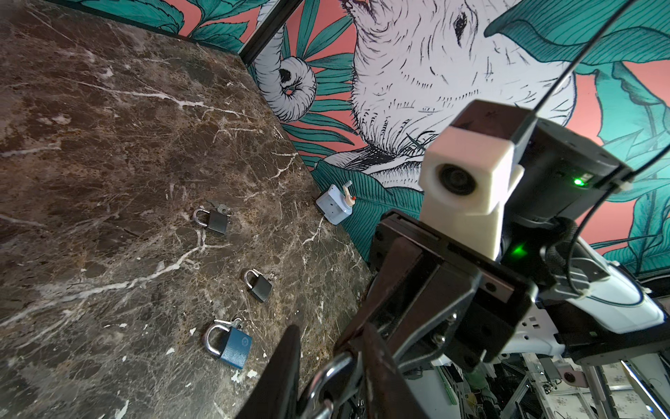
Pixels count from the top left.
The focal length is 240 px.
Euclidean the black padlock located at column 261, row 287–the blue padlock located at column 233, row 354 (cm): 9.6
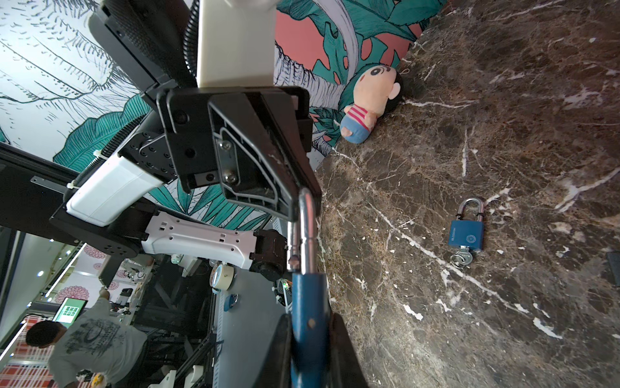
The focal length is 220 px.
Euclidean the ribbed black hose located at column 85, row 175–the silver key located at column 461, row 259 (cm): 51.6
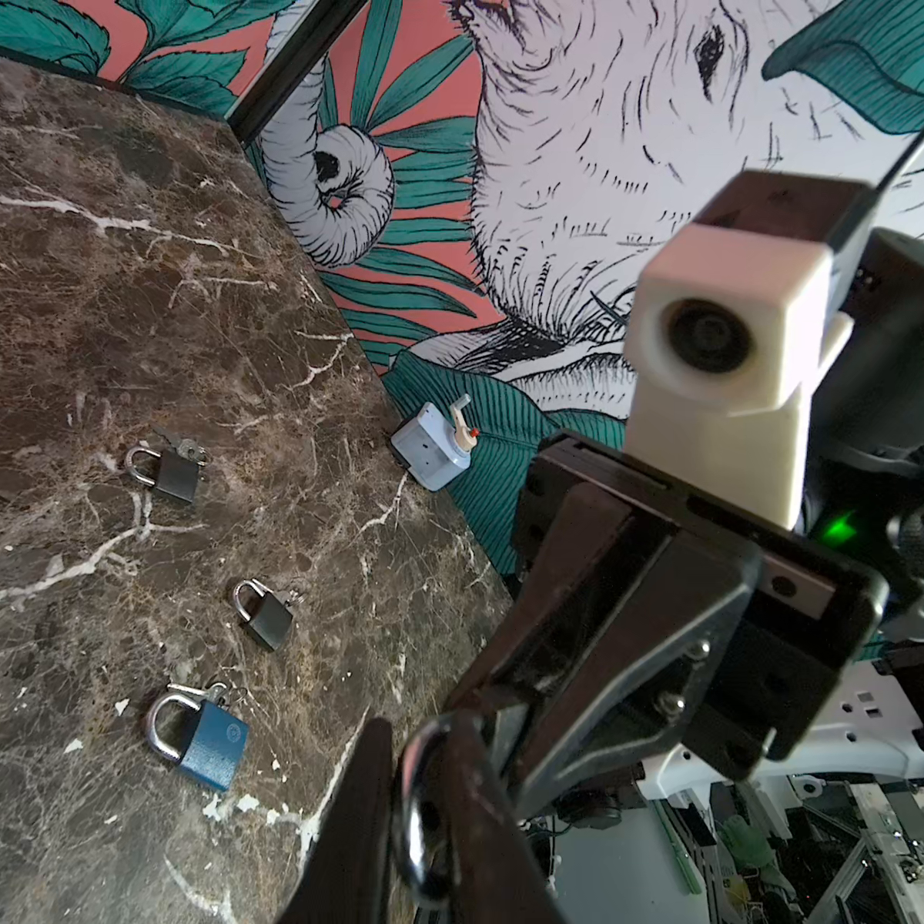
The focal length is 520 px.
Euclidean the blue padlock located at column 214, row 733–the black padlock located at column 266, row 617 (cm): 8.1
